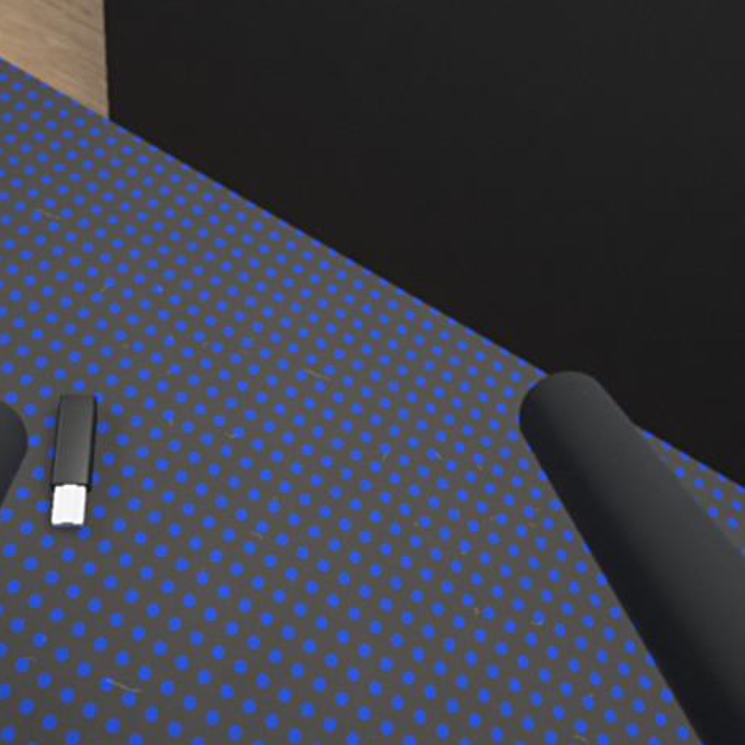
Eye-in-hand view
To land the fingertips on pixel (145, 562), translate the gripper 5.3cm to the left, 17.2cm down and 17.2cm forward.
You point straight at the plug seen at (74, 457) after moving 8.3cm to the left and 13.2cm down.
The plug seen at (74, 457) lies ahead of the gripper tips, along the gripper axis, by 19.3cm.
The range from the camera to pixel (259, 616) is 32.1cm.
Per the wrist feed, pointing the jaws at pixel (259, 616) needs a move down.
